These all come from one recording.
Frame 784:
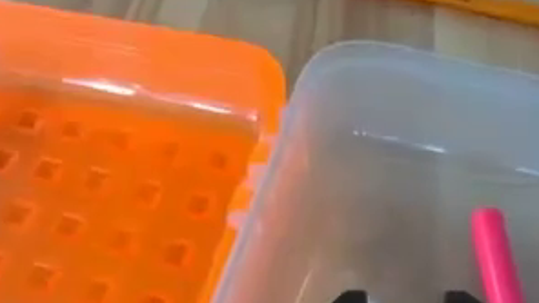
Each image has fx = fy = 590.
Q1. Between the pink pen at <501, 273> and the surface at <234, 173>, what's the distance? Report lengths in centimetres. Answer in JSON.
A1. {"answer_cm": 8.3}

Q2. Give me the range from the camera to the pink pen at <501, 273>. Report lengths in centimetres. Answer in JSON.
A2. {"answer_cm": 14.4}

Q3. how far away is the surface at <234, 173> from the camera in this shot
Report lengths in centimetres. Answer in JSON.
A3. {"answer_cm": 18.2}

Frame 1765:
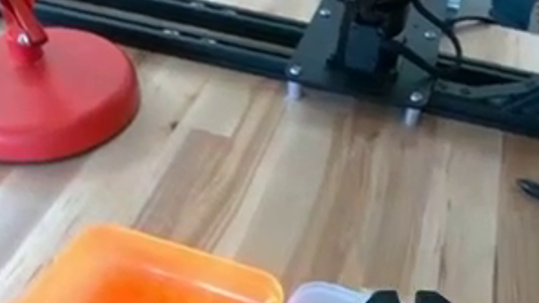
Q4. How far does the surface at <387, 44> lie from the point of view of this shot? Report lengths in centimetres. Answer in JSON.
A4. {"answer_cm": 50.6}

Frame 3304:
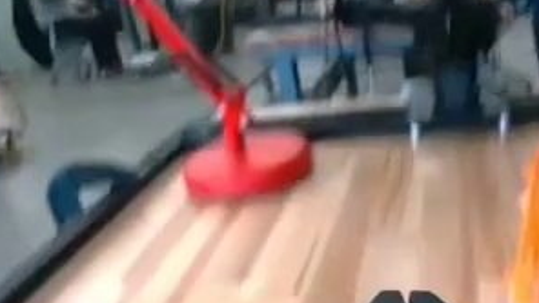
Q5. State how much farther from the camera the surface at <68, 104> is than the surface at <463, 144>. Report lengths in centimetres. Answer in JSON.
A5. {"answer_cm": 496.5}

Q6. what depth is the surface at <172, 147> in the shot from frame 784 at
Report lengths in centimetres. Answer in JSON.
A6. {"answer_cm": 19.1}

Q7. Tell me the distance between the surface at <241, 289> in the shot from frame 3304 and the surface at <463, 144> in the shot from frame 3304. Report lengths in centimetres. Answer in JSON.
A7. {"answer_cm": 34.2}

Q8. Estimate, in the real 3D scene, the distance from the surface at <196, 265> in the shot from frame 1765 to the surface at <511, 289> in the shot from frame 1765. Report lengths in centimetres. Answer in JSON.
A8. {"answer_cm": 21.4}

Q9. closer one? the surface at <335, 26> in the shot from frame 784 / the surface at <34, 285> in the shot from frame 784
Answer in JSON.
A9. {"answer": "surface at <34, 285> in the shot from frame 784"}

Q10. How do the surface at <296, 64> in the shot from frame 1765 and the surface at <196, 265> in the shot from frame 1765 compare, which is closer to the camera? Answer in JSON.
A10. {"answer": "surface at <196, 265> in the shot from frame 1765"}

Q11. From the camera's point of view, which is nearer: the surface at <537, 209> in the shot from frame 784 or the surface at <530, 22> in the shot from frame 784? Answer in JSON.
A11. {"answer": "surface at <537, 209> in the shot from frame 784"}

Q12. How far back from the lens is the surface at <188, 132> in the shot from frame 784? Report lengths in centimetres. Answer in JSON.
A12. {"answer_cm": 19.4}

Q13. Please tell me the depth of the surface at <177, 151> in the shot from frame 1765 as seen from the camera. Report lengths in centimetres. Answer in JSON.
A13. {"answer_cm": 48.0}

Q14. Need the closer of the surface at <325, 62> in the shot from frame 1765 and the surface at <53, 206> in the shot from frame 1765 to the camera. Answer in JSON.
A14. {"answer": "surface at <53, 206> in the shot from frame 1765"}

